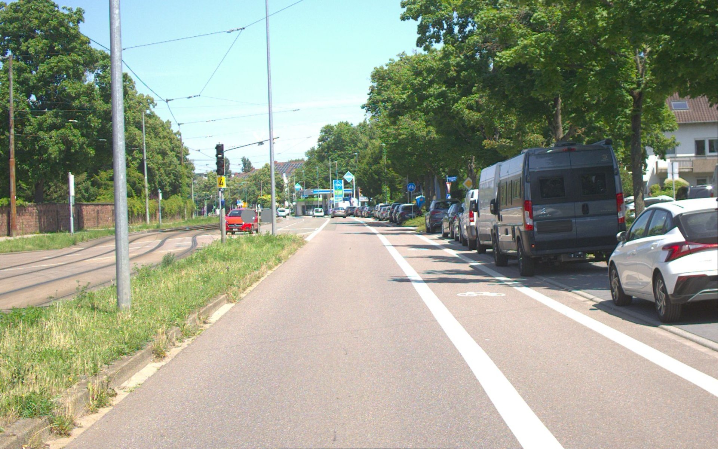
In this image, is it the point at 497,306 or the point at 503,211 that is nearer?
the point at 497,306

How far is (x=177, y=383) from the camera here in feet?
36.4

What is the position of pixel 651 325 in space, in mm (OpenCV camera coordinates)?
(3719, 1323, 16159)

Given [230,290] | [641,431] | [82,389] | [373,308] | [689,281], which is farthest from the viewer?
[230,290]

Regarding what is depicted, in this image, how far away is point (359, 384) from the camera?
11102mm

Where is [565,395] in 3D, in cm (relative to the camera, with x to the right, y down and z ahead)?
(168, 140, 1029)

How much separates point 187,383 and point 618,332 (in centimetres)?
610

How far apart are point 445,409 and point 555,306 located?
31.6ft

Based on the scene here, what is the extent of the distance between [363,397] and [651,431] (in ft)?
8.07

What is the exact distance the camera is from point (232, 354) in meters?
13.1

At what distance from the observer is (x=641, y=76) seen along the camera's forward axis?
106 ft

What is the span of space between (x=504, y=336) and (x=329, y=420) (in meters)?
5.94

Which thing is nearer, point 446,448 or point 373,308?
point 446,448

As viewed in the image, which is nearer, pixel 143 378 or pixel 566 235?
pixel 143 378

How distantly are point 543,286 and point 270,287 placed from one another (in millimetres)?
5090

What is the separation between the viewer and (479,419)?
9.25 meters

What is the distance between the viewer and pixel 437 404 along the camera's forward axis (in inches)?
392

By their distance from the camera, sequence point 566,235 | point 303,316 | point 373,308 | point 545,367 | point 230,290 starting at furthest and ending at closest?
point 566,235, point 230,290, point 373,308, point 303,316, point 545,367

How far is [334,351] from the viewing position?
13.4m

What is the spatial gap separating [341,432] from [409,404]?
146 cm

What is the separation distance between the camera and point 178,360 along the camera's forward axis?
1285cm

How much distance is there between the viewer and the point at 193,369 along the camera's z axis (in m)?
12.0

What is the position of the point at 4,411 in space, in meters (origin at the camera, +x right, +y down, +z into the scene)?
(-2.26, 1.21, 8.21)
